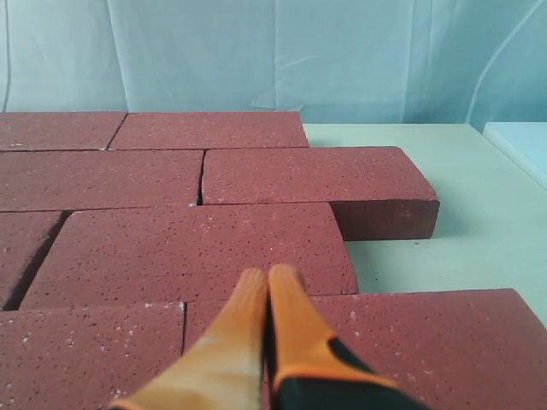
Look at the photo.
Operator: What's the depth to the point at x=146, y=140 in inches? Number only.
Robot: 19.7
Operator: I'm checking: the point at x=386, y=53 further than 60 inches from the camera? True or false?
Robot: False
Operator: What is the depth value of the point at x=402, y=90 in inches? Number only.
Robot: 27.5
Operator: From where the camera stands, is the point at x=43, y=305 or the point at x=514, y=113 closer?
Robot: point at x=43, y=305
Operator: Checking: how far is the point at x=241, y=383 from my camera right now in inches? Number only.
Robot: 2.5
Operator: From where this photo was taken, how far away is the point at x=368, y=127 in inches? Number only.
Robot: 26.7
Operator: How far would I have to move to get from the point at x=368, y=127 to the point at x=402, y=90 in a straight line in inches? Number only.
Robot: 3.5
